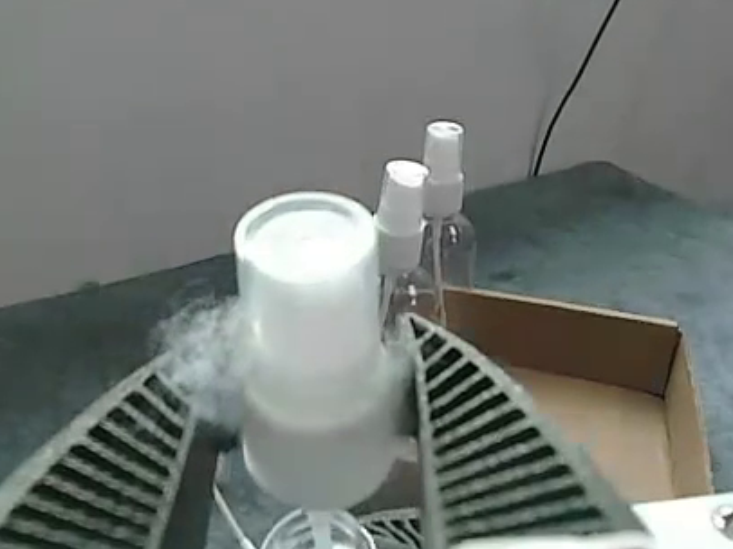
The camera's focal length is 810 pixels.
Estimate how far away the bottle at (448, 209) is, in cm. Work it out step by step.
True size ≈ 8.5 cm
Edge pixels: (448, 121), (448, 286)
Size in pixels = 286 - 121 = 165 px
Depth = focal length × true size / size in pixels = 810 × 8.5 / 165 = 41.7 cm
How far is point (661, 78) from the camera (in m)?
0.798
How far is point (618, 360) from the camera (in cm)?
42.9
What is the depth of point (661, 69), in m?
0.793
